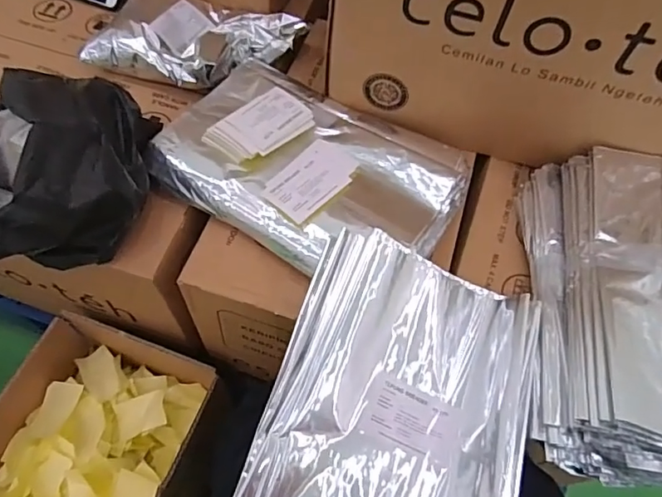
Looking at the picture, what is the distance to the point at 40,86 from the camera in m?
0.438

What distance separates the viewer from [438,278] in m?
0.489

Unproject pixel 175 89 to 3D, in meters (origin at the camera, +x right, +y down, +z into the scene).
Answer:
(-0.202, -0.207, 0.644)

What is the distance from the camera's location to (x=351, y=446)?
0.427 meters

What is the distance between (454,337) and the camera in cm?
48.4

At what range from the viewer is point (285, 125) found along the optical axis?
0.552 metres

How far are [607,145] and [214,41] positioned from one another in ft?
1.523

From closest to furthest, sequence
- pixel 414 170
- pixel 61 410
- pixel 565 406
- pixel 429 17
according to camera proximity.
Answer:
pixel 565 406 → pixel 429 17 → pixel 414 170 → pixel 61 410

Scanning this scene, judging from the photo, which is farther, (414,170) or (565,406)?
(414,170)

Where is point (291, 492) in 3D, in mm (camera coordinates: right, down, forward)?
(-32, 196, 405)

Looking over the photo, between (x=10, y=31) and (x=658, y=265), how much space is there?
2.733 feet

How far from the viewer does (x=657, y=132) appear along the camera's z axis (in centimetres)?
53.0

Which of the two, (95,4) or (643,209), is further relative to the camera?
(95,4)

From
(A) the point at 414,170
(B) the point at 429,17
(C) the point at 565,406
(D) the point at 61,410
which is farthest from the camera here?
(D) the point at 61,410

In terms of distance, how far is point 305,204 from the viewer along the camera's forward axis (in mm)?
509

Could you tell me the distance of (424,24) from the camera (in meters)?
0.498

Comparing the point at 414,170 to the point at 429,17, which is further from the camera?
the point at 414,170

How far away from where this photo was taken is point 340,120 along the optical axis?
23.34 inches

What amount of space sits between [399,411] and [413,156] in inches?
10.52

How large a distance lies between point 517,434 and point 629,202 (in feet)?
0.868

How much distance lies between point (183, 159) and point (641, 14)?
441 millimetres

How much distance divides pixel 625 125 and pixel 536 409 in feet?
1.002

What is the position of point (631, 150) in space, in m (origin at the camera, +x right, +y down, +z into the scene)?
(0.319, -0.104, 0.555)
